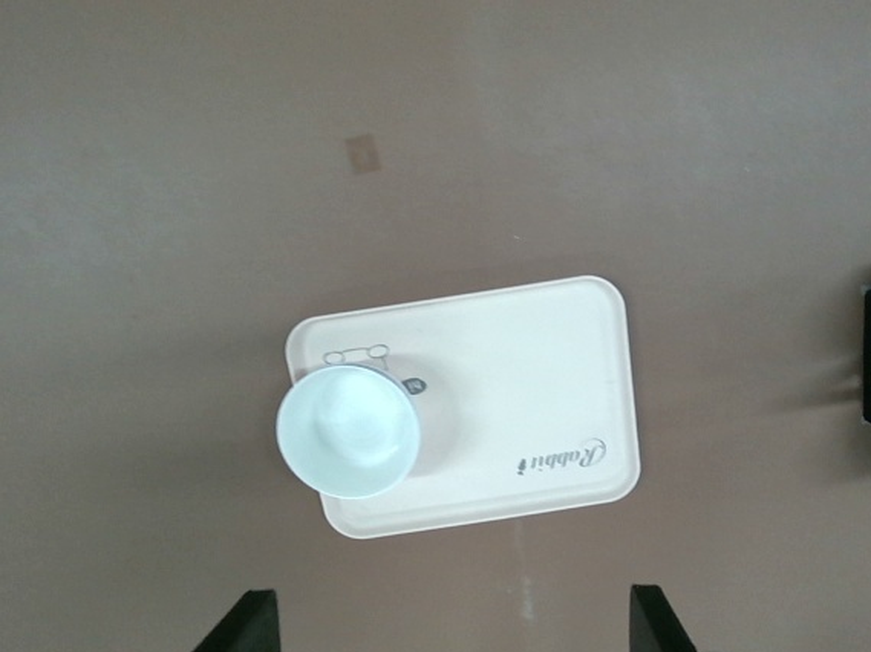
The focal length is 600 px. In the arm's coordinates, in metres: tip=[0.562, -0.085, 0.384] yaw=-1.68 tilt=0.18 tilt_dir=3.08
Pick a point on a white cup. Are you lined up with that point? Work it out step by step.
White cup: pixel (348, 429)
Spot straight below the gripper: (478, 330)
Gap right in the image ≈ -0.120 m
Gap up in the image ≈ -0.086 m
Image right, in the arm's axes = (cos(yaw), sin(yaw)) = (cos(-1.68), sin(-1.68)) = (-0.109, -0.994)
Image up, in the arm's axes = (-sin(yaw), cos(yaw)) = (0.994, -0.109)
Move = gap right * image right + gap up * image up = -0.120 * (-0.109, -0.994) + (-0.086) * (0.994, -0.109) = (-0.072, 0.129) m
Target = tip + move = (0.562, -0.085) + (-0.072, 0.129) = (0.490, 0.044) m
Length of the move = sqrt((-0.072)^2 + 0.129^2) = 0.148 m
Lined up (within 0.02 m)? 0.148 >= 0.02, so no
